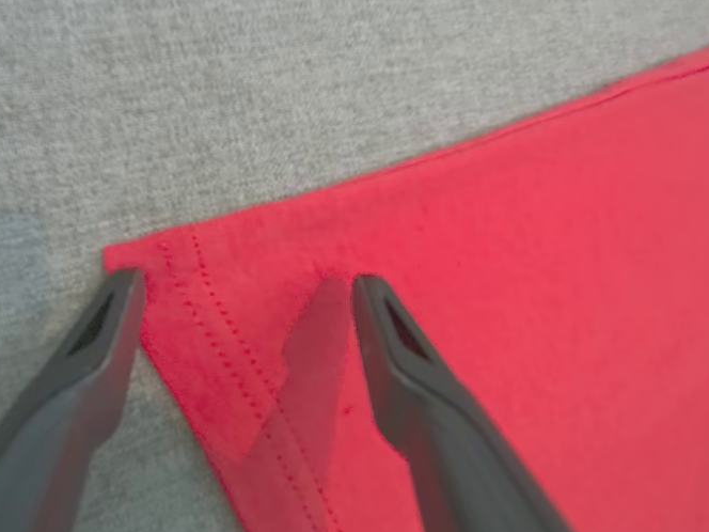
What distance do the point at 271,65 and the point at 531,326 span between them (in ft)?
0.291

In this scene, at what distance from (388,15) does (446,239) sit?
0.051 metres

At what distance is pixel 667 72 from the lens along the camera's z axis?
0.169m

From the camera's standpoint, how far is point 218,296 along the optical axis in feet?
0.315

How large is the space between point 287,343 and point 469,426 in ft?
0.132

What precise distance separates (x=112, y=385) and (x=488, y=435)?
0.055 meters

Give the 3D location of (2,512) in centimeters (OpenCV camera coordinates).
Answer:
(-4.0, 2.9, 5.3)

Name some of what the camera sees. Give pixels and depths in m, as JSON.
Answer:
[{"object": "garment", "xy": [556, 247], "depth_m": 0.146}]

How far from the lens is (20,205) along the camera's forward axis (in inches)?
3.01

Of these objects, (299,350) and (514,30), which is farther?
(514,30)

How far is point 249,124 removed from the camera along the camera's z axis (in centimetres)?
10.0

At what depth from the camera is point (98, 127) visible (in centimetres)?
8.3

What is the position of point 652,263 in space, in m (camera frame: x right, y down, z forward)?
(0.081, -0.001, 0.166)

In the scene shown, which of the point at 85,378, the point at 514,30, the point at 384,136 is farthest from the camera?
the point at 514,30

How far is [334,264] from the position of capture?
0.111 m

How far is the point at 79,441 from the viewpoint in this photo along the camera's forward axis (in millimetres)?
67

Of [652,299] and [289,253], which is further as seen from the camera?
[652,299]

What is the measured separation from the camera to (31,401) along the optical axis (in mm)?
64
